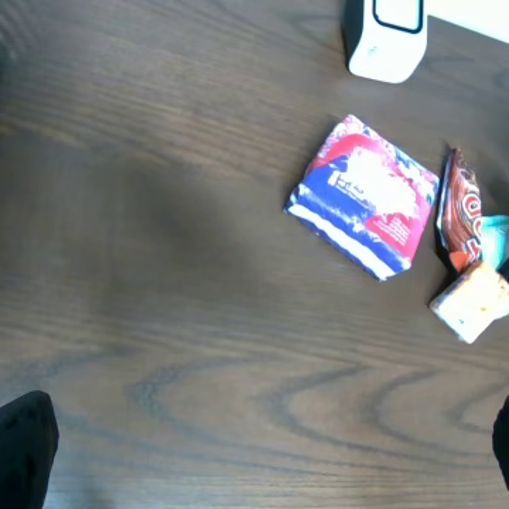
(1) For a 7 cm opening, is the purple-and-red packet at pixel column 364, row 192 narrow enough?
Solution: no
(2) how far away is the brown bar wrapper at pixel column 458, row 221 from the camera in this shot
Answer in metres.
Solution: 0.512 m
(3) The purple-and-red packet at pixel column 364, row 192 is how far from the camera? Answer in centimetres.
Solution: 45.0 cm
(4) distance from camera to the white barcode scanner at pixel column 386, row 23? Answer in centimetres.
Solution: 53.3 cm
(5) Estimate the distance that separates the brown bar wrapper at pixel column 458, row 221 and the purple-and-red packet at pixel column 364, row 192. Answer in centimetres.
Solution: 13.5 cm
